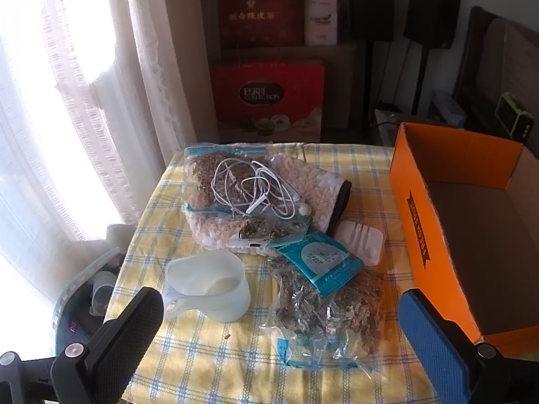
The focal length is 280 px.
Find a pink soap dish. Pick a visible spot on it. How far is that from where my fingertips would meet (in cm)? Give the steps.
Where the fingertips would meet: at (279, 284), depth ~ 13.1 cm
Pink soap dish: at (360, 243), depth ~ 31.3 cm
Ahead = object depth - fingertip depth = 31.3 - 13.1 = 18.2 cm
Right of the fingertips ~ 9.2 cm
Down from the fingertips ~ 0.2 cm
Distance = sqrt(ahead**2 + right**2 + down**2) = sqrt(18.2**2 + 9.2**2 + 0.2**2) = 20.4 cm
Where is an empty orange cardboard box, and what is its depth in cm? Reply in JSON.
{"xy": [505, 235], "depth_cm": 31.3}
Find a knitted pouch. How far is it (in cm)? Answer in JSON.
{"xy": [314, 194], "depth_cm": 35.2}
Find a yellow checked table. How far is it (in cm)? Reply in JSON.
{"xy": [209, 372], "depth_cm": 22.4}
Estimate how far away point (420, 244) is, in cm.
26.5
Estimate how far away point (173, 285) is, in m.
0.23
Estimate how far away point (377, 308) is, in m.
0.24
